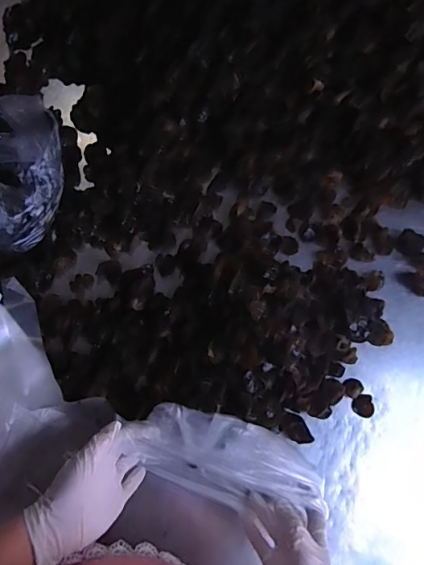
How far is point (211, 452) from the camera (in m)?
0.479
